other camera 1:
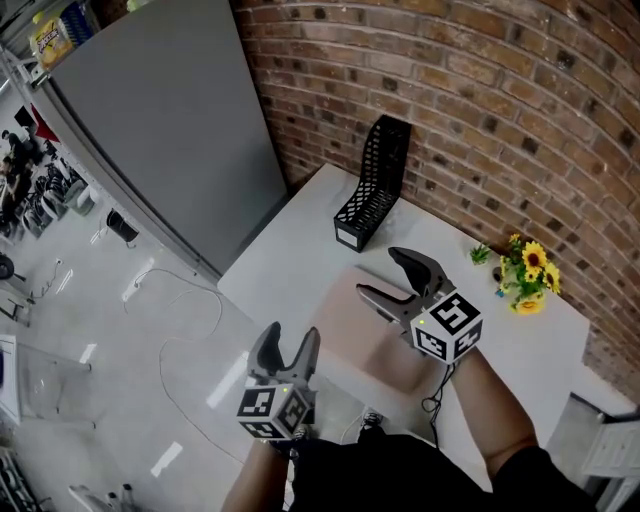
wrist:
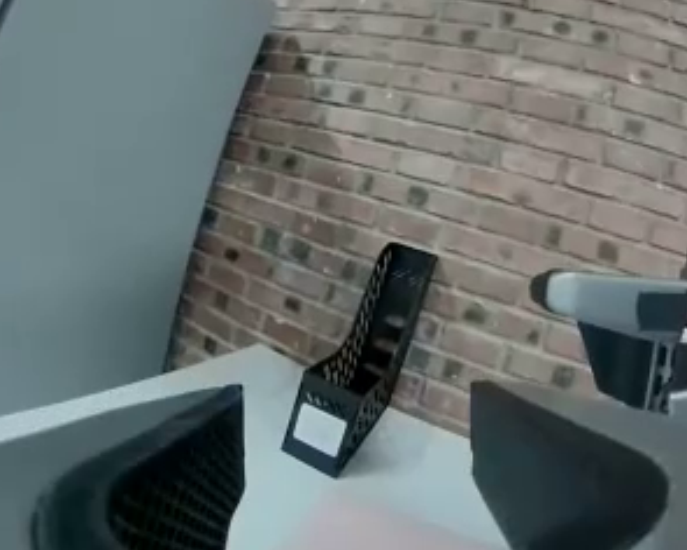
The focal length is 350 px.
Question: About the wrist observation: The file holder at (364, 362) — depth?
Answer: Roughly 68.7 centimeters

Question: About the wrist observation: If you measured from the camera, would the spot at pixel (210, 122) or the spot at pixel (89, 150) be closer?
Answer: The spot at pixel (89, 150)

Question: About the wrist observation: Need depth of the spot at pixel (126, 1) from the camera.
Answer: Roughly 38.4 centimeters

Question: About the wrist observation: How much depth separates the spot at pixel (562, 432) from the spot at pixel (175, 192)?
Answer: Roughly 59.3 centimeters

